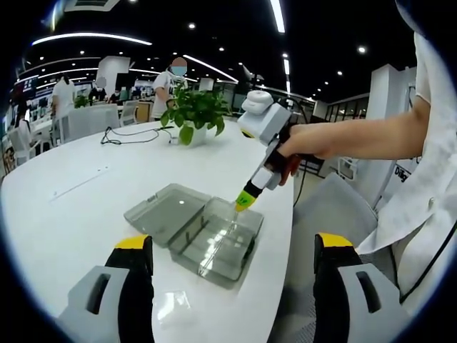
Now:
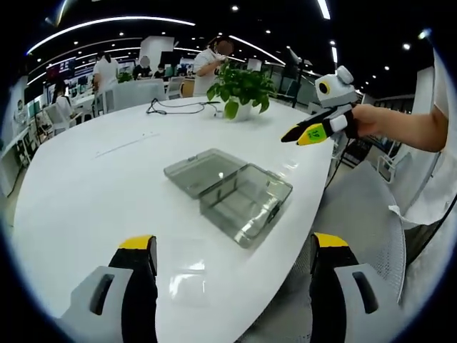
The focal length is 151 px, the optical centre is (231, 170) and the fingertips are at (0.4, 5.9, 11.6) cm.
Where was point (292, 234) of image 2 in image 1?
[272, 265]
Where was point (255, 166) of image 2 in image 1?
[219, 199]
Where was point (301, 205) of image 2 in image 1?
[274, 232]
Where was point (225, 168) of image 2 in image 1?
[188, 205]
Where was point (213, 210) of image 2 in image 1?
[186, 256]
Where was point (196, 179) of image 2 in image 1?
[160, 222]
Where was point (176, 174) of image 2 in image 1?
[138, 219]
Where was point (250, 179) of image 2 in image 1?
[217, 213]
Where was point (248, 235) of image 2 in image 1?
[229, 278]
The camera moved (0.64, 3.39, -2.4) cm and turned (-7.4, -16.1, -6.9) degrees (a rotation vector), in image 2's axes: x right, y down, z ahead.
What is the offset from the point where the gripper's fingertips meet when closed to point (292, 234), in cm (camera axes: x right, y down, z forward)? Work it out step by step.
In image 1: (272, 265)
Lens distortion: too large to triangulate
Depth ≈ 25.1 cm
Right of the camera ≈ 11.5 cm
Down from the camera ≈ 12.1 cm
Offset = (right, down, depth) - fingertips = (11.5, 12.1, 25.1) - (0.4, 5.9, 11.6) = (11.1, 6.2, 13.5) cm
Would the fingertips close on that exact spot? no
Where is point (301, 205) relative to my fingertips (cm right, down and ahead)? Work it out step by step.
In image 1: (274, 232)
Lens distortion: too large to triangulate
Depth ≈ 32.0 cm
Right of the camera ≈ 16.4 cm
Down from the camera ≈ 8.1 cm
Offset = (right, down, depth) - fingertips = (16.4, 8.1, 32.0) - (0.4, 5.9, 11.6) = (16.0, 2.2, 20.4) cm
Would the fingertips close on that exact spot? no
